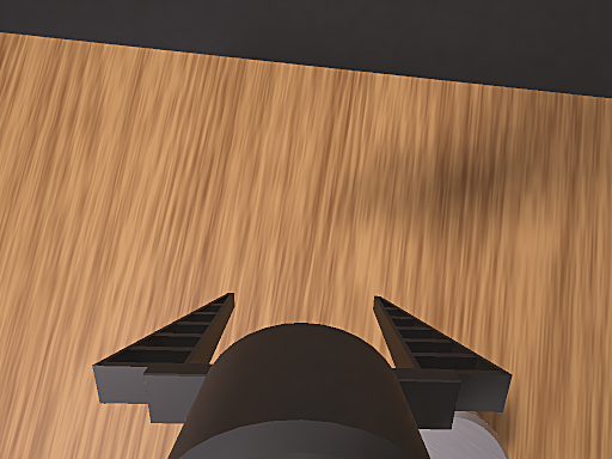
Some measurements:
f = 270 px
Measured point to point, the point at <502, 361> and the can at <464, 439> are 7.9 cm apart.
Measured point to point, the point at <519, 57> and the point at <538, 250> are 112.7 cm apart.
Measured point to point, the point at <399, 273> and the point at <337, 154> are 13.2 cm apart.
Measured point to point, the point at <377, 170> and the point at <19, 215> are 37.3 cm apart.
